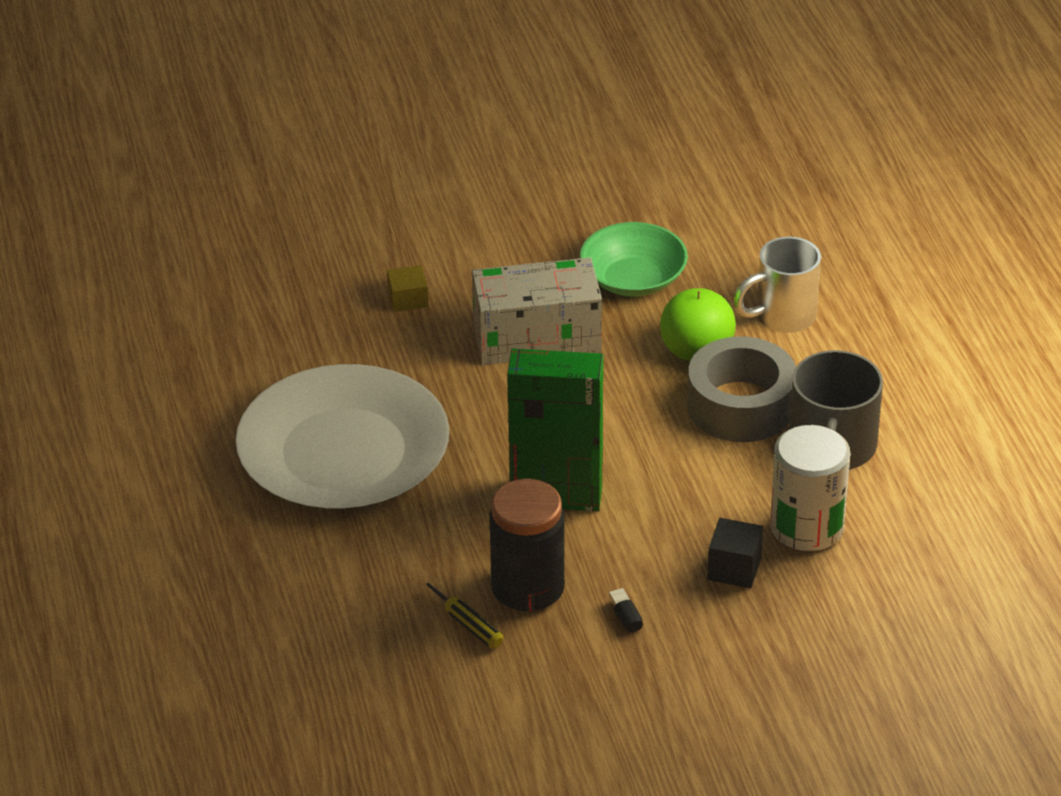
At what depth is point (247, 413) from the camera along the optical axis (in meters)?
3.075

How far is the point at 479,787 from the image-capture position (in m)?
2.724

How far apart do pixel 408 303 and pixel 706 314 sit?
0.337 metres

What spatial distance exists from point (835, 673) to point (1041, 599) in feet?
0.752

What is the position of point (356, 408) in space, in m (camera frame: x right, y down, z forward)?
(-0.183, 0.011, 3.110)

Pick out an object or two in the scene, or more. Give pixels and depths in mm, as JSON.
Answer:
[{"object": "mug", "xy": [784, 286], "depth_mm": 3156}, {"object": "screwdriver", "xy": [471, 620], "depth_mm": 2859}]

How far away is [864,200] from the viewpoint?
132.66 inches

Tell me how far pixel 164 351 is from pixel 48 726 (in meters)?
0.542

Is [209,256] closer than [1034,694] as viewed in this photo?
No

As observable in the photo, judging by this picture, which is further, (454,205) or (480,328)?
(454,205)

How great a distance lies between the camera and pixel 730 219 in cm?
334.6

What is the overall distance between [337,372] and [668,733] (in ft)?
1.951

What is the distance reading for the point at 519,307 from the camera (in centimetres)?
311.8

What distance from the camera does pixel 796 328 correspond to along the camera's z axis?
3.196 metres

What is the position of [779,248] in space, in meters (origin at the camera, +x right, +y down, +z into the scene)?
(0.269, -0.161, 3.199)

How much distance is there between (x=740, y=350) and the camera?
311.0cm

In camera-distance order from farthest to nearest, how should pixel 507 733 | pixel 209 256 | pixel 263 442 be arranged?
pixel 209 256 > pixel 263 442 > pixel 507 733

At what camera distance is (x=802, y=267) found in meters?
3.212
